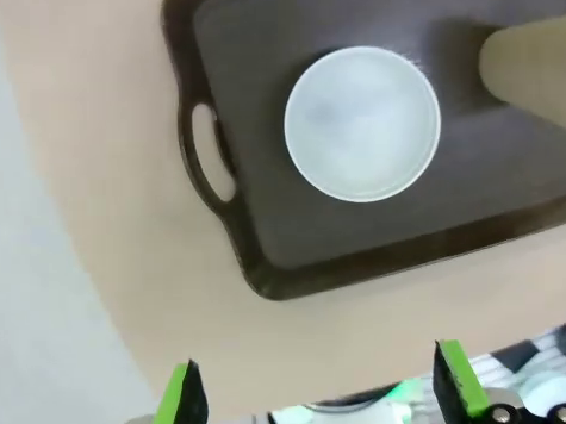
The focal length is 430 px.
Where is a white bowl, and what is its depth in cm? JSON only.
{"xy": [362, 123], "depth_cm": 34.1}
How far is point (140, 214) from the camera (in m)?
0.368
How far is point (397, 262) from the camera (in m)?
0.391
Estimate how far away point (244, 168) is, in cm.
36.4
